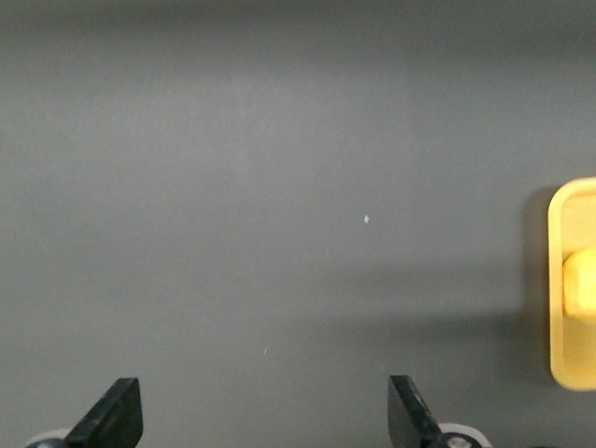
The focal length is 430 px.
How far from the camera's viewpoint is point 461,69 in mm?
523

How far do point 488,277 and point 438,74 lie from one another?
262mm

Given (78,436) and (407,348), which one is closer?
(78,436)

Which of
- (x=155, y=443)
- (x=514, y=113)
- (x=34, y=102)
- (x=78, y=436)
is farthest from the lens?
(x=155, y=443)

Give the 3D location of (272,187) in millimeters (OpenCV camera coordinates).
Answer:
(-33, -46, 552)

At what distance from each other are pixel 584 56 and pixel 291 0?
353 mm

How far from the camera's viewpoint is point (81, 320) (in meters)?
0.588

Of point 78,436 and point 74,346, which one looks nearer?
point 78,436

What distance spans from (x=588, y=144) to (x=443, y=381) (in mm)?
347

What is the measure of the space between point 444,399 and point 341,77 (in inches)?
17.39

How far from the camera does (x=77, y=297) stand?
58.5cm

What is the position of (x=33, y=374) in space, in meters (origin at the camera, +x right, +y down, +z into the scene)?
(-0.386, 0.220, 0.602)

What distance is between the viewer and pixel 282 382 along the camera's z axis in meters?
0.578

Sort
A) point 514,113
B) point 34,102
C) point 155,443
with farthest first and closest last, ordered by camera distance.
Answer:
point 155,443
point 34,102
point 514,113

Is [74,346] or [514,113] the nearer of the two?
[514,113]

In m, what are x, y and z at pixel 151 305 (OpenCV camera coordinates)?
(-0.202, 0.112, 0.579)

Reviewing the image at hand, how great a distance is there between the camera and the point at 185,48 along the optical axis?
1.779 ft

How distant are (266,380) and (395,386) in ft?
1.551

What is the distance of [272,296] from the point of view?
22.31 inches

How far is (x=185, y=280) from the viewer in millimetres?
572

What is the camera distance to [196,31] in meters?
0.539

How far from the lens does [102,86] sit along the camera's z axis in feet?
1.816

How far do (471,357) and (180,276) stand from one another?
1.319 ft
